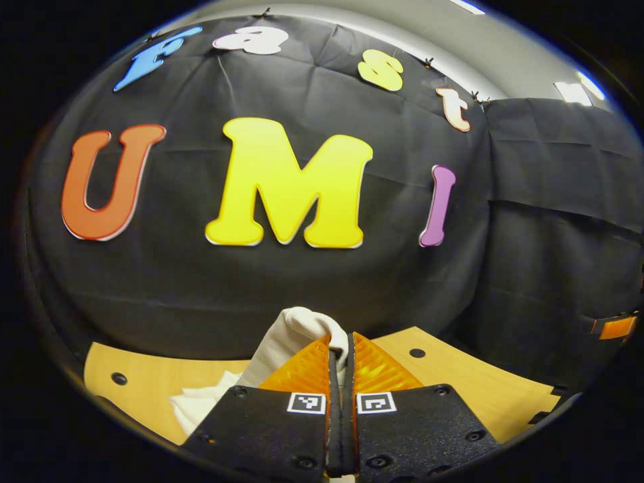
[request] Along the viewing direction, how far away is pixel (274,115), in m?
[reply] Its depth is about 0.384 m.
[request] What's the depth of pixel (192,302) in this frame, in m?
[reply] Somewhere near 0.393 m.
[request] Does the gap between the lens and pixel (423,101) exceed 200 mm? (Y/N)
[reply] Y.
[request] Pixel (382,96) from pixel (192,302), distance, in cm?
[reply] Best guess: 76.3 cm.
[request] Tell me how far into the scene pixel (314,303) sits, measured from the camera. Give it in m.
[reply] Estimated at 0.510 m.
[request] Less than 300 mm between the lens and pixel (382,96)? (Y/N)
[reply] N.
